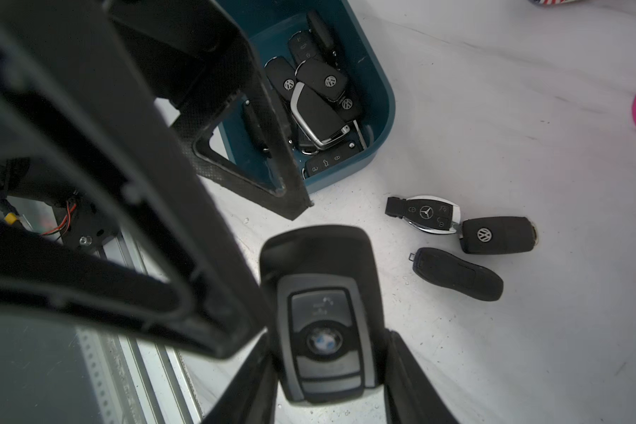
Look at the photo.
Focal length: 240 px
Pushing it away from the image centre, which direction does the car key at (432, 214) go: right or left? Right.
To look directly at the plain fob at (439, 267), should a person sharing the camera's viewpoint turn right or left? Right.
